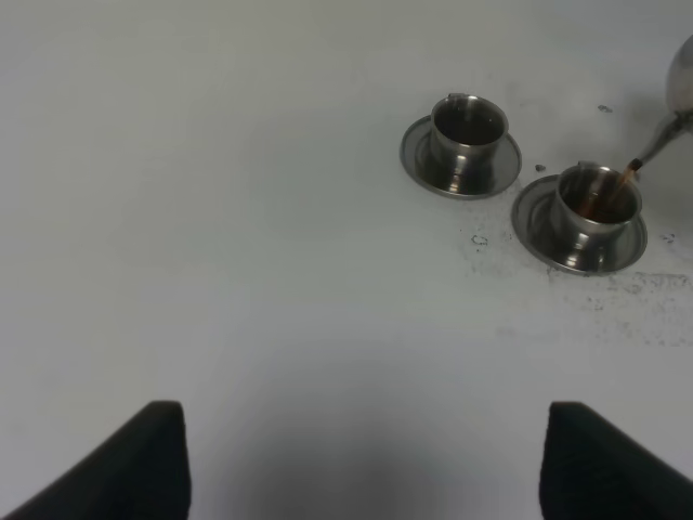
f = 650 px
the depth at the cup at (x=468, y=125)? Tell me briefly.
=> Estimated at 0.509 m.
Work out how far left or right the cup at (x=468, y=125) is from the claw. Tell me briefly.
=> 0.089 m right.
